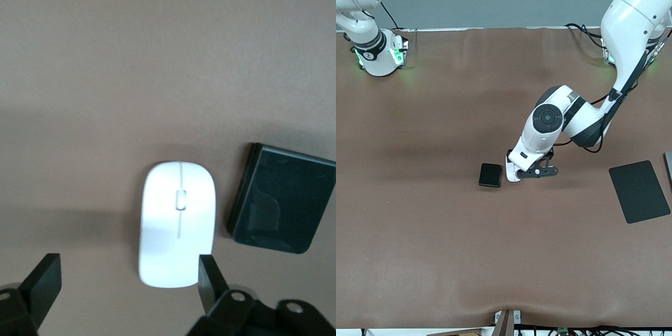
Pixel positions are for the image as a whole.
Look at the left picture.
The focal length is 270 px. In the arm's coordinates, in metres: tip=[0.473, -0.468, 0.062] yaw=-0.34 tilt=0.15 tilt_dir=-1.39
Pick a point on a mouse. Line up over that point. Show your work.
Mouse: at (176, 222)
Spot straight below the gripper: (128, 228)
Offset right in the image ≈ 0.037 m
Offset up in the image ≈ 0.012 m
Image right, in the arm's axes = (cos(yaw), sin(yaw)) = (cos(-0.34), sin(-0.34)) = (0.943, -0.333)
Image up, in the arm's axes = (-sin(yaw), cos(yaw)) = (0.333, 0.943)
Move = offset right · image right + offset up · image up = 0.037 · (0.943, -0.333) + 0.012 · (0.333, 0.943) = (0.039, -0.001) m
New position = tip + move = (0.473, -0.468) + (0.039, -0.001) = (0.512, -0.469) m
Distance to move = √(0.039² + (-0.001)²) = 0.039 m
Already lined up (within 0.02 m)? 0.039 ≥ 0.02, so no
